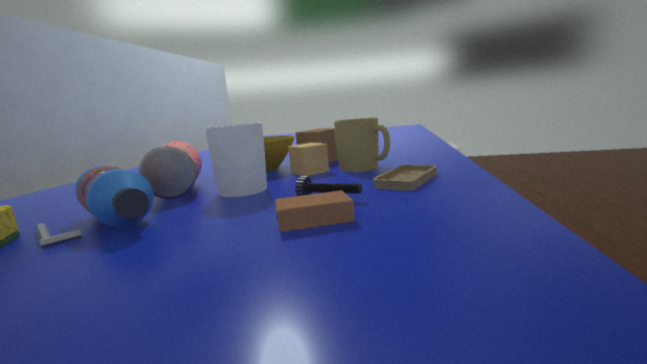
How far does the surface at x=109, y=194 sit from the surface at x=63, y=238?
Approx. 5.8cm.
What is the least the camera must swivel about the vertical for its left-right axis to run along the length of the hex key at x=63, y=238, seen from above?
Approx. 46°.
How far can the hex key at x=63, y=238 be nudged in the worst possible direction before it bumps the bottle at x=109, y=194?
Approx. 1.7cm.
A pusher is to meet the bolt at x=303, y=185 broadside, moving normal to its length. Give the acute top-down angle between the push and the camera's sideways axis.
Approx. 66°.
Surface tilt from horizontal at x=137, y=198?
Approx. 90°.
